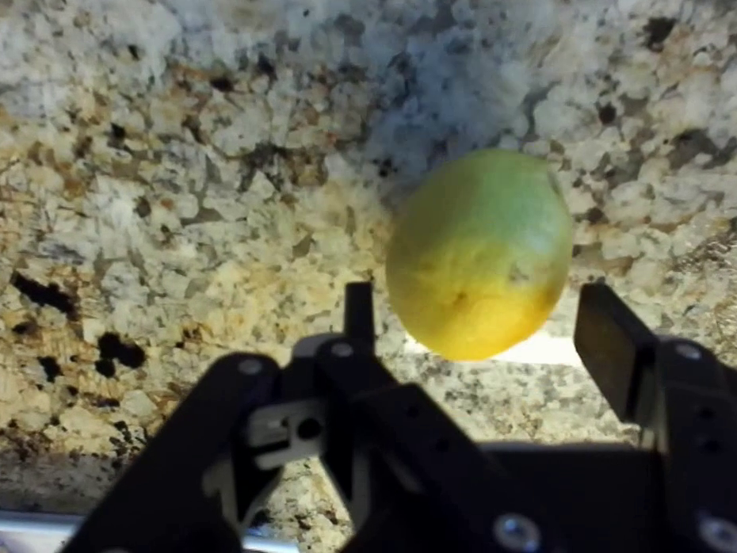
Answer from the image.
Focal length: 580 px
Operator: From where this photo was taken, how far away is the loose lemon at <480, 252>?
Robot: 15.8 cm.
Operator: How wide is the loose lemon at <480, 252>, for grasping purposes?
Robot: 5.4 cm.
